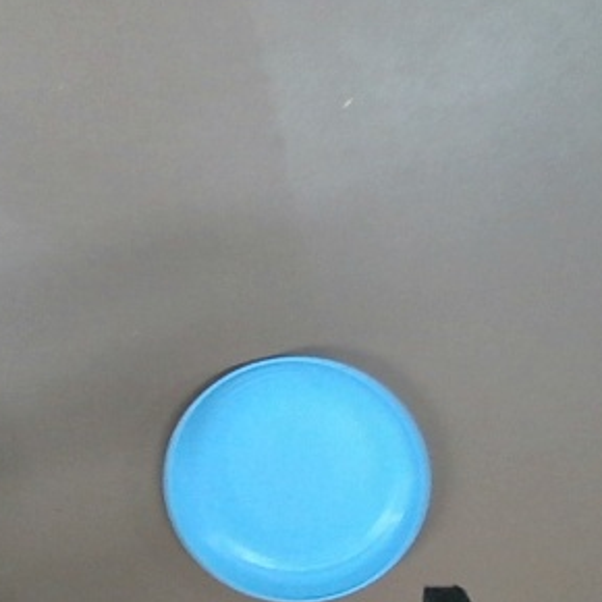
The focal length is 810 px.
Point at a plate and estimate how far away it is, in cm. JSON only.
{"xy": [297, 461], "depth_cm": 63.1}
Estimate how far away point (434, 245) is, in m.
0.60
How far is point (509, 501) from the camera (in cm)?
63.2
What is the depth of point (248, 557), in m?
0.65
